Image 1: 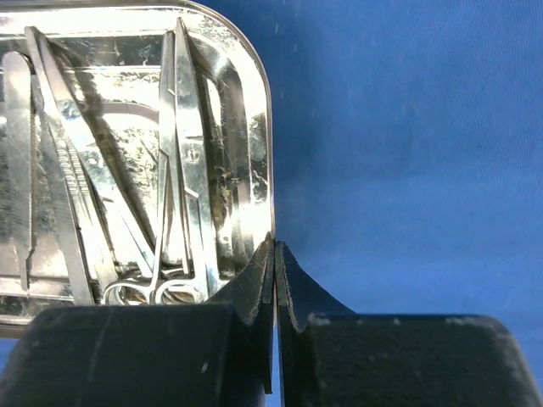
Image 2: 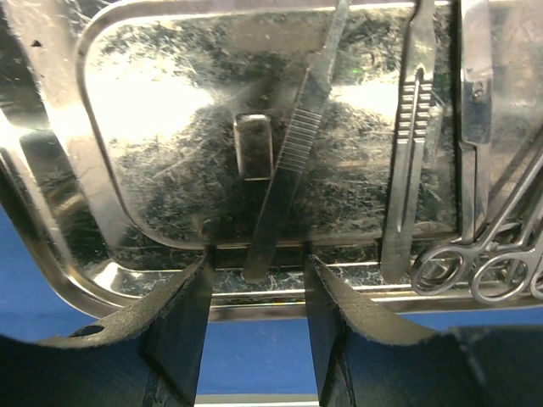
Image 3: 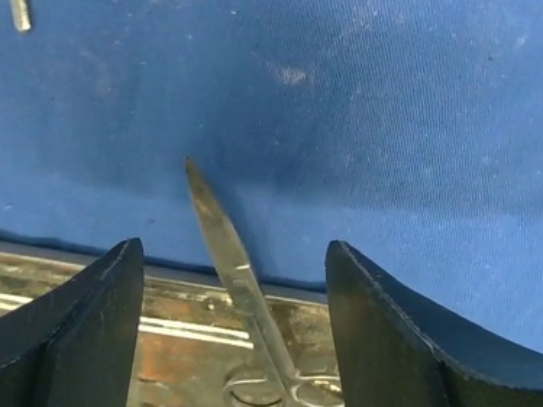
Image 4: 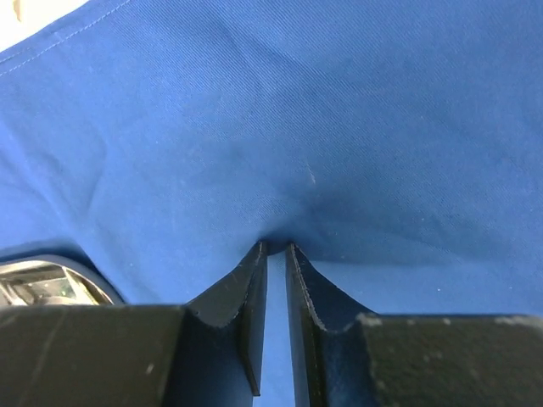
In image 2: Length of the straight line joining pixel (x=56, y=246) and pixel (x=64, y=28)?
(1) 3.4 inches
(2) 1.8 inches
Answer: 1
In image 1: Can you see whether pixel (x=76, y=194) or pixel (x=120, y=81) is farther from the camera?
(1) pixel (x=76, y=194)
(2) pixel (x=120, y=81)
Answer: 1
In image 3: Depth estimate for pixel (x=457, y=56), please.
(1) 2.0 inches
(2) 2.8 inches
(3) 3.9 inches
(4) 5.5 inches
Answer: 4
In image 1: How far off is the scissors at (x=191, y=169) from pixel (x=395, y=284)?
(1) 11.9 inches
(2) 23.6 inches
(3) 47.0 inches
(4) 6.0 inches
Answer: 4
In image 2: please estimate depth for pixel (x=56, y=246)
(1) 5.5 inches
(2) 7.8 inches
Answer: 1
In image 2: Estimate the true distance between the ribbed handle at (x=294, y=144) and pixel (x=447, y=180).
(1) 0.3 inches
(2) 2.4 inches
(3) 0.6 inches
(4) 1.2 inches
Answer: 2
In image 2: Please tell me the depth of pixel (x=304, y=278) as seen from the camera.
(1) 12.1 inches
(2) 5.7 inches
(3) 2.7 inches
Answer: 2
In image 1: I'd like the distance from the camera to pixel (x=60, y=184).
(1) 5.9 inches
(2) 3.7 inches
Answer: 1
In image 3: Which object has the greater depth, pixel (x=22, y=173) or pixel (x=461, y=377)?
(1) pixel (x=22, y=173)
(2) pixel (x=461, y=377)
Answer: 1
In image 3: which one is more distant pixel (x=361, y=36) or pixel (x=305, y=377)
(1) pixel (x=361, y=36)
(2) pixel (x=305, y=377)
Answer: 2
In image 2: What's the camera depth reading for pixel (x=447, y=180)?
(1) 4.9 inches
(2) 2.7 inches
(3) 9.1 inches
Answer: 1
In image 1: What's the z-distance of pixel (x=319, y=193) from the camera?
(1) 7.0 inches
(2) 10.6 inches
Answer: 1
